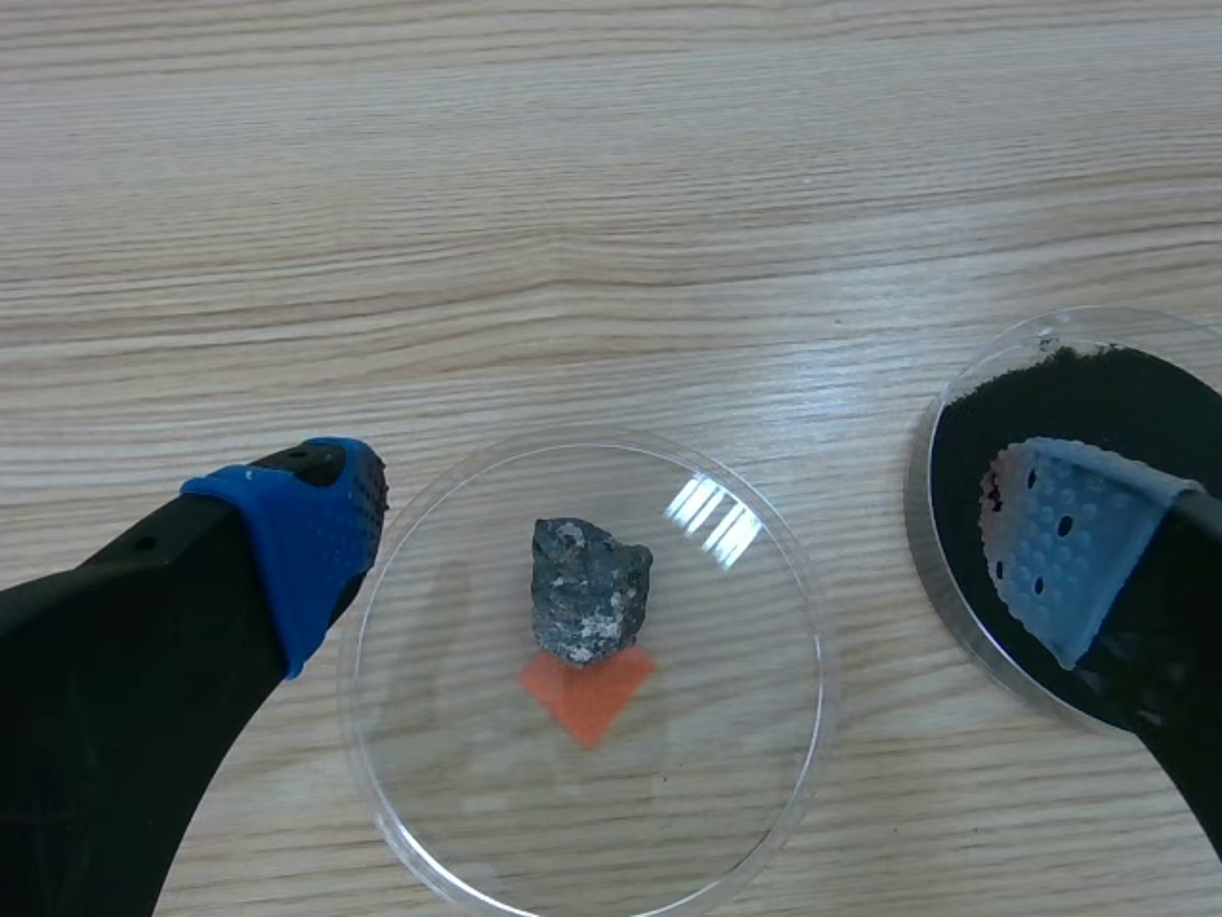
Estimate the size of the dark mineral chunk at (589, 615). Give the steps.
Actual size ≈ 2.6 cm
Edges: (588, 664), (593, 526)
Size in the image = √((593 - 588)² + (664 - 526)²) = 138 px
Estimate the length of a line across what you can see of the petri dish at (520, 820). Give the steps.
Actual size ≈ 9.7 cm
Edges: (342, 672), (831, 672)
Size in the image = 831 - 342 = 489 px
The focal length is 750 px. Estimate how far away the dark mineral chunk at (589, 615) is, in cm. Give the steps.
Depth = focal length × actual size / size in the image = 750 × 2.6 / 138 = 14.1 cm
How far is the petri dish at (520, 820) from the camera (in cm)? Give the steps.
Depth = focal length × actual size / size in the image = 750 × 9.7 / 489 = 14.9 cm
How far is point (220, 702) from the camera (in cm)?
8.0
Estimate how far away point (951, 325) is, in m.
0.175
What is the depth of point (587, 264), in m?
0.178
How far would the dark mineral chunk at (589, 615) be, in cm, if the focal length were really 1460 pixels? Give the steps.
Depth = focal length × actual size / size in the image = 1460 × 2.6 / 138 = 27.5 cm
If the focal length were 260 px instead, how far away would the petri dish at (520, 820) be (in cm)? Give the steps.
Depth = focal length × actual size / size in the image = 260 × 9.7 / 489 = 5.2 cm
